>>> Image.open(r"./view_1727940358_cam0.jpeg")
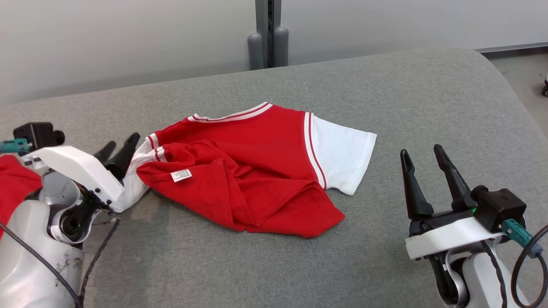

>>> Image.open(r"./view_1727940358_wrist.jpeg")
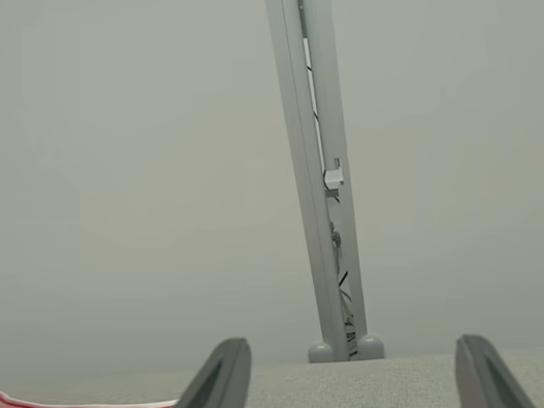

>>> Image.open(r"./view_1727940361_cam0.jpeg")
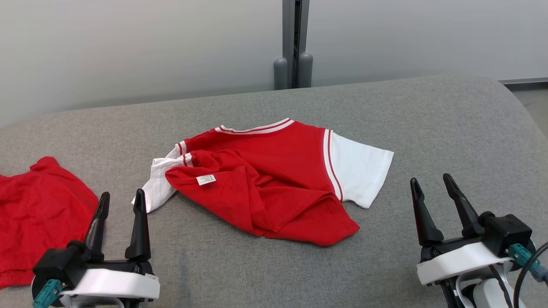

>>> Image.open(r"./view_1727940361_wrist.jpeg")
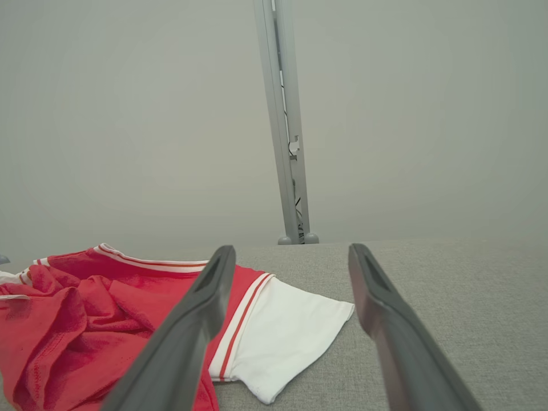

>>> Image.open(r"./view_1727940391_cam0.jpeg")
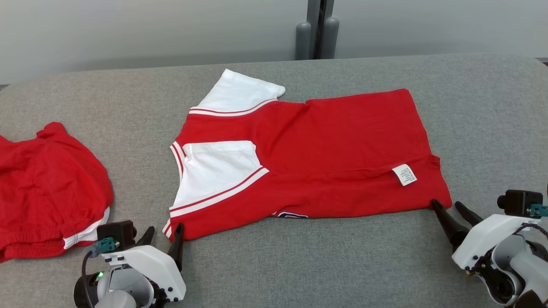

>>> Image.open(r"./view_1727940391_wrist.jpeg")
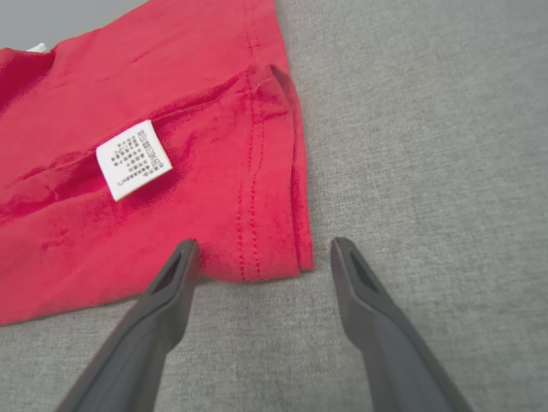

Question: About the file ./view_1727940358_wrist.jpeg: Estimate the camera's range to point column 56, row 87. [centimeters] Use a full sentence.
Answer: The distance between the lens and point column 56, row 87 is 70.8 centimeters.

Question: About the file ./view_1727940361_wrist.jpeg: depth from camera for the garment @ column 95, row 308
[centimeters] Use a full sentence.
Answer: The garment @ column 95, row 308 sits 28.1 centimeters from the camera.

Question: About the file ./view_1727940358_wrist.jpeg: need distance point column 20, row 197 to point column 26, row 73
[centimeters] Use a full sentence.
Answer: Going straight from point column 20, row 197 to point column 26, row 73 covers 16.0 centimeters.

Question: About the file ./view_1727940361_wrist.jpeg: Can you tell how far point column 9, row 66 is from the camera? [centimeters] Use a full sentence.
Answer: From the lens, point column 9, row 66 is about 69.7 centimeters away.

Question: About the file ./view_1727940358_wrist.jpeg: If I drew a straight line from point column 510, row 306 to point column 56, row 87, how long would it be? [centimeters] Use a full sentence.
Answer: The 3D distance between point column 510, row 306 and point column 56, row 87 comes to 65.0 centimeters.

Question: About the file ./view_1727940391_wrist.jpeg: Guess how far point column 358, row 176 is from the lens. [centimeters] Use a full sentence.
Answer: Relative to the camera, point column 358, row 176 sits at a depth of 11.6 centimeters.

